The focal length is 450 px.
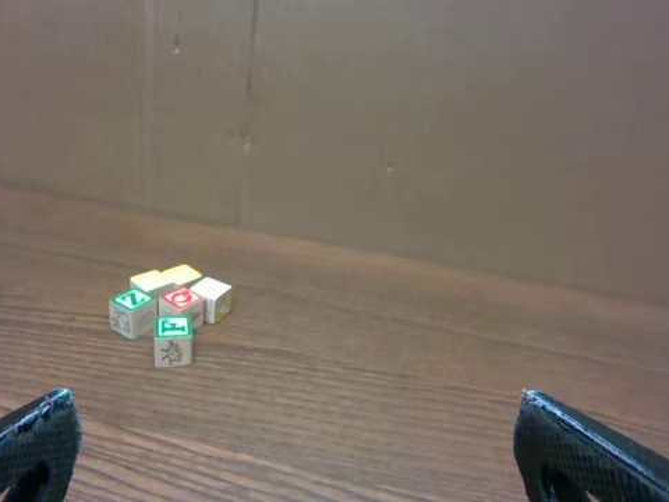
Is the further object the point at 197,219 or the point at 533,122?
the point at 197,219

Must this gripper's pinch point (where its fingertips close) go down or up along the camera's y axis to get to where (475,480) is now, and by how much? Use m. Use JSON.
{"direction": "down", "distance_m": 0.123}

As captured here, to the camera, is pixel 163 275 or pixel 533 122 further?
pixel 533 122

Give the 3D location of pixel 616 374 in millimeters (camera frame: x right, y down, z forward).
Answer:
(273, 120, 463)

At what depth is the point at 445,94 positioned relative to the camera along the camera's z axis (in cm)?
55.6

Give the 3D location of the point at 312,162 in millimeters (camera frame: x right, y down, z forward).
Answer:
(-30, -118, 603)

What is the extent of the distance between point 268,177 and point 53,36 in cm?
34.4

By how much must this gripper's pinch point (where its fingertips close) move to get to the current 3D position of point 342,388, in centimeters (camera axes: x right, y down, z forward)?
(1.4, 7.9, 28.3)

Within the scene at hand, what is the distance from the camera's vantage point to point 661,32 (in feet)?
1.687

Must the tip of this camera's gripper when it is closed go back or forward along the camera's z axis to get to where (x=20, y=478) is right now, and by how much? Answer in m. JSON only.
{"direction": "back", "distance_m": 0.022}

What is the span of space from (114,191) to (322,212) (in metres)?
0.313

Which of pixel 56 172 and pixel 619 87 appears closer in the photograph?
pixel 619 87

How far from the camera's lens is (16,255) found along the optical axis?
1.564 ft

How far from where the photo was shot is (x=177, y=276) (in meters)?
0.435

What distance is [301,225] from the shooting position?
0.639m

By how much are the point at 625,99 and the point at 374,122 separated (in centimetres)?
28.3

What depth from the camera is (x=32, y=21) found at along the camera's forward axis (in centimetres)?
56.6

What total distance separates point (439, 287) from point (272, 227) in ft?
0.798

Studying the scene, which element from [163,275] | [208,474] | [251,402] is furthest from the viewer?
[163,275]

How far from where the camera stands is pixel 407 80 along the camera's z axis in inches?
21.82

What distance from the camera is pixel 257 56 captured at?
55.8 cm

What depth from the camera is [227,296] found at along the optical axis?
1.424ft

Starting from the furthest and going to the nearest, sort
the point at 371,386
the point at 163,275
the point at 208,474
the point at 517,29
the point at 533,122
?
the point at 533,122
the point at 517,29
the point at 163,275
the point at 371,386
the point at 208,474

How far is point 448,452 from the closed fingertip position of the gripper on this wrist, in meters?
0.282

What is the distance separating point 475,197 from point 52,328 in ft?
1.655

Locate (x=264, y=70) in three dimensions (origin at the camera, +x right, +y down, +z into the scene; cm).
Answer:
(-9.0, -22.8, 56.4)

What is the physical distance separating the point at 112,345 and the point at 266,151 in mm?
329
